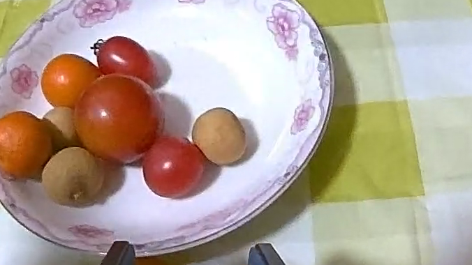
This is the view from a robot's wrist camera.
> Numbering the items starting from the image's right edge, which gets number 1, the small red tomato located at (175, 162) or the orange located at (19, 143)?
the small red tomato
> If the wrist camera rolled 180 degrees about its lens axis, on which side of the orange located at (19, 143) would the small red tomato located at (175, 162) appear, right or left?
left
